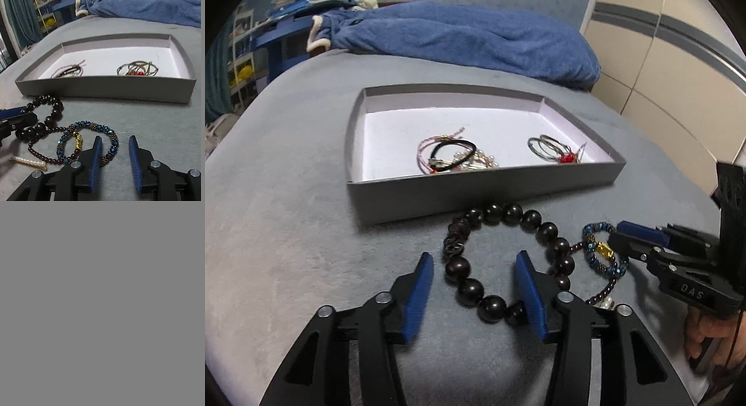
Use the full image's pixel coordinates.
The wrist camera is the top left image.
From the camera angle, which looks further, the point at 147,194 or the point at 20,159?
the point at 20,159

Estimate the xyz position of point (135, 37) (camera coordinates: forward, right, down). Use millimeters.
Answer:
(272, 78, -149)

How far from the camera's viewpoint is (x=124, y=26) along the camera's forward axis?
20.35 inches

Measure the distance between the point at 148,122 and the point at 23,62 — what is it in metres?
0.48

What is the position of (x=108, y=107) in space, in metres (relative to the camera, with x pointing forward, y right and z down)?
(0.162, 0.009, 0.008)

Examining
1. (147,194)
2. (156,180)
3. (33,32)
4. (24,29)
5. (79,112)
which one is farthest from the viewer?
(33,32)

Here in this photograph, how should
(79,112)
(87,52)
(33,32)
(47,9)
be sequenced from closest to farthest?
1. (79,112)
2. (87,52)
3. (47,9)
4. (33,32)

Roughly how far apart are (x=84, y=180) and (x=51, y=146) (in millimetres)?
85

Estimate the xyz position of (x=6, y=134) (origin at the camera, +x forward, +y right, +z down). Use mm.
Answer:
(119, -113, 37)

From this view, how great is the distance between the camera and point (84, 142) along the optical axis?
0.426ft

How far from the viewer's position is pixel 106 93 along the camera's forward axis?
163mm

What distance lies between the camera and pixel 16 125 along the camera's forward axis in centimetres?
13.5

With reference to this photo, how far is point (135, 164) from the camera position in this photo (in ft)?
0.25

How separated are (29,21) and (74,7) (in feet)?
2.43

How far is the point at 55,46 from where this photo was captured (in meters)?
0.32

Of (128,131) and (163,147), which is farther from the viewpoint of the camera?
(128,131)

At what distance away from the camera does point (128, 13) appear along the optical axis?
74.5 cm

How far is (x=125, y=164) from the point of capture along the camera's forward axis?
0.10 m

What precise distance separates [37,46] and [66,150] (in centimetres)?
59.1

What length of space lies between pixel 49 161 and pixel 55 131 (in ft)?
0.13

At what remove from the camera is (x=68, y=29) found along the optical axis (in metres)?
0.63

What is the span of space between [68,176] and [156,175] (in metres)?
0.05
